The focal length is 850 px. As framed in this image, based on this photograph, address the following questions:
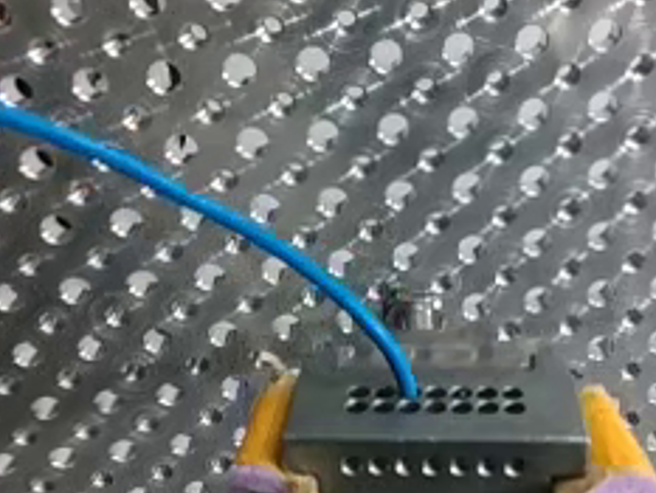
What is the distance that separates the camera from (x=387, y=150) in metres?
0.245

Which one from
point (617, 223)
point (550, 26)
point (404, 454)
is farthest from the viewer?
point (617, 223)

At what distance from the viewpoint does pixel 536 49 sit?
9.12 inches

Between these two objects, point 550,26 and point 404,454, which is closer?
point 404,454

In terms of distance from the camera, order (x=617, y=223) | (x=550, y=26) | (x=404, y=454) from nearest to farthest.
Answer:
(x=404, y=454) < (x=550, y=26) < (x=617, y=223)

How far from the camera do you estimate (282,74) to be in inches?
9.38

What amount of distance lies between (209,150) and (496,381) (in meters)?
0.147

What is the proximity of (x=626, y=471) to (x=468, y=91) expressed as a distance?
0.150 meters

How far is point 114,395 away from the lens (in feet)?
0.927

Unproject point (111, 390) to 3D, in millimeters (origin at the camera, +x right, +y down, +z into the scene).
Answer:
(-69, 46, 282)

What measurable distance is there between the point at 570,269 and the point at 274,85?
0.105m

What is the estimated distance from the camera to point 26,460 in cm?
29.4

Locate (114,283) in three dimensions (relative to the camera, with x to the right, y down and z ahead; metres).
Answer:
(-0.064, 0.011, 0.266)

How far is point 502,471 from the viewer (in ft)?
0.367

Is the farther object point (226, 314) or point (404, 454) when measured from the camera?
point (226, 314)

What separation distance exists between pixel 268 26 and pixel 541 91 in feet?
0.253

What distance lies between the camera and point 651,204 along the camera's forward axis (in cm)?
24.8

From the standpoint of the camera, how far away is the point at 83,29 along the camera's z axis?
23.6 centimetres

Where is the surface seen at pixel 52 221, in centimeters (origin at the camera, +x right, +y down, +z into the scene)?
(-8.0, -0.7, 26.0)

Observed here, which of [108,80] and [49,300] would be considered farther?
[49,300]

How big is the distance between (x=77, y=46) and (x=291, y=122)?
59 mm

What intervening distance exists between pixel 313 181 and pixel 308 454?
5.63 inches

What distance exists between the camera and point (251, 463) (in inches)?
4.47
